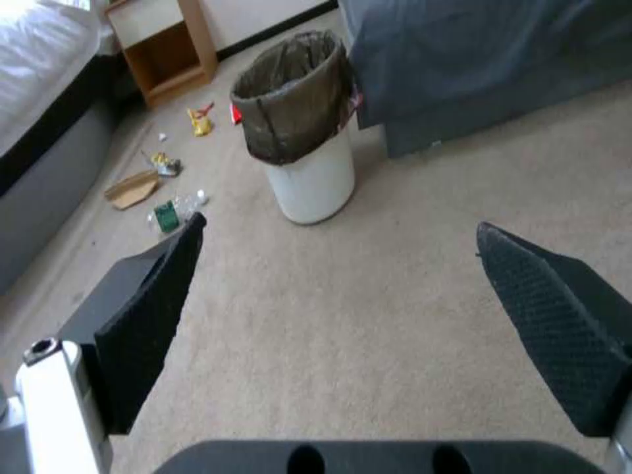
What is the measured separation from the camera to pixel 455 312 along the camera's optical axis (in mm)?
505

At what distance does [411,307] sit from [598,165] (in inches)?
16.93

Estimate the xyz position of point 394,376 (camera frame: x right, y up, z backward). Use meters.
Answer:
(0.115, -0.156, -0.472)

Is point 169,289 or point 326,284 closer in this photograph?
point 169,289

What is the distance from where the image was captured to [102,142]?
153.4 centimetres

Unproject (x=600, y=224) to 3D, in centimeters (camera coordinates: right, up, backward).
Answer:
(47.1, 1.5, -52.1)

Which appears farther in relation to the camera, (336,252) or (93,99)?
(93,99)

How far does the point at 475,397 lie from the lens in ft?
1.38

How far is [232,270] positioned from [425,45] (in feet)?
1.82

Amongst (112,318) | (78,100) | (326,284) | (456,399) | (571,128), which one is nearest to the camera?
(112,318)

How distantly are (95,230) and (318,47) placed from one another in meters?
0.91

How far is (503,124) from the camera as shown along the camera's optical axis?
77.2 centimetres

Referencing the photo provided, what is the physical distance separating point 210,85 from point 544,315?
1.91 meters

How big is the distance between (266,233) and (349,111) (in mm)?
296

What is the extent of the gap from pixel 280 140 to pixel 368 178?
0.854 feet

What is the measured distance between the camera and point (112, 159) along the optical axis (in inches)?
58.84

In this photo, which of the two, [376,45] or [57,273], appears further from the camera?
[57,273]

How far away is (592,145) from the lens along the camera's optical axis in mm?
636

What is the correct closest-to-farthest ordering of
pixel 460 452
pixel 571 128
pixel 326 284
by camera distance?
pixel 460 452 → pixel 326 284 → pixel 571 128

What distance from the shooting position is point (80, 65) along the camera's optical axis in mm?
1377

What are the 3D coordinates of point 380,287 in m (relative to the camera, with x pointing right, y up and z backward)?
(0.115, -0.069, -0.582)

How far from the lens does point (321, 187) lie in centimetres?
70.7

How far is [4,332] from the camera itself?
86.8cm
